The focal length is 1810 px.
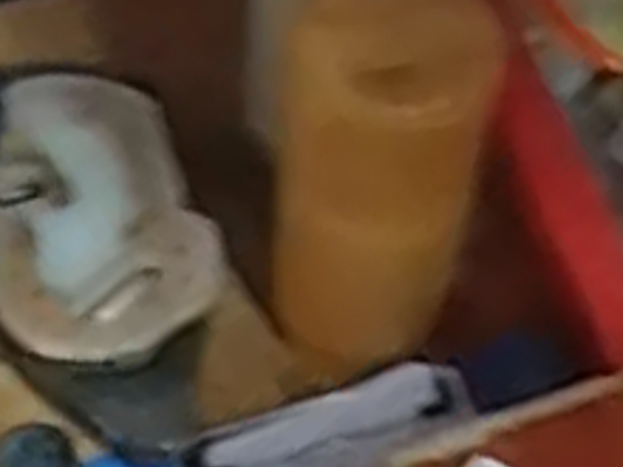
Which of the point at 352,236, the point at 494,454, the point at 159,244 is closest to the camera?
the point at 494,454

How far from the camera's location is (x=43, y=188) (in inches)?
31.39

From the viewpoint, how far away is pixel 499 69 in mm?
653

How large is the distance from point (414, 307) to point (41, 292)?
16.0cm

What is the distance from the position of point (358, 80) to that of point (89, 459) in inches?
9.25

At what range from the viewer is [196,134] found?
0.921 metres

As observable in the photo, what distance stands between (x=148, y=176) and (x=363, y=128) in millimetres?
160

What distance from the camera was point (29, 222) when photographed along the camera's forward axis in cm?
78.8

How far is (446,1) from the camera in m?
0.641

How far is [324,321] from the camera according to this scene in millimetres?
758

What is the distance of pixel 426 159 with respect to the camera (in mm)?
667

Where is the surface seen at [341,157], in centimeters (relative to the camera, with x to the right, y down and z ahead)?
(1.1, -2.9, 68.2)

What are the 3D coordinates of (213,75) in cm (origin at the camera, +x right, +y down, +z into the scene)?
(-4.9, -7.9, 90.7)

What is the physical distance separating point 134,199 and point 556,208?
0.666ft

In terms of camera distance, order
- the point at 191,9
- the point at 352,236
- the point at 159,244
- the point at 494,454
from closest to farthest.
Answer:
the point at 494,454
the point at 352,236
the point at 159,244
the point at 191,9

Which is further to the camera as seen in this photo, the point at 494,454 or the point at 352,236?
the point at 352,236

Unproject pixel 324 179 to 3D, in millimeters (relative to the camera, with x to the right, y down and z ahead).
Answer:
(5, -21, 698)

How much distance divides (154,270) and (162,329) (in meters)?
0.028

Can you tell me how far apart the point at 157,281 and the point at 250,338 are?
0.078 metres

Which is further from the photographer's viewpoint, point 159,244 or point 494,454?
point 159,244

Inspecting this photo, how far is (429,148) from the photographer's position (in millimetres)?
662

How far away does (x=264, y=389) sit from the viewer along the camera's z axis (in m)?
0.831
